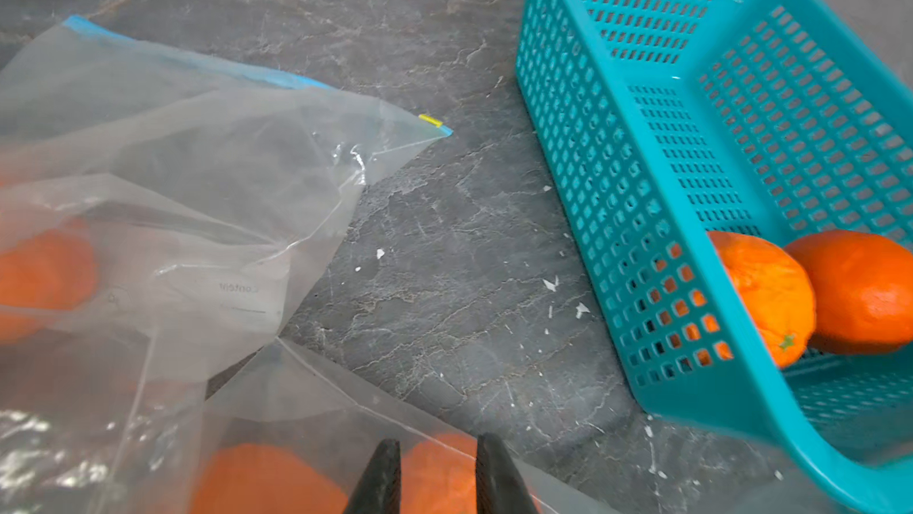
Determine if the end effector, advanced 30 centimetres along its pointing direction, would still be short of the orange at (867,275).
no
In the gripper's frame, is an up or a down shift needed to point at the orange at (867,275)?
down
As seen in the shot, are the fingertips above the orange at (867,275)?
no
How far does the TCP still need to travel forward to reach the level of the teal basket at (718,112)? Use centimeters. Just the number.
31.8
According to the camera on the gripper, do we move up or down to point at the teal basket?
up
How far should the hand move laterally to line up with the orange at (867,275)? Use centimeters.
24.5 to the right
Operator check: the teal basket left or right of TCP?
right
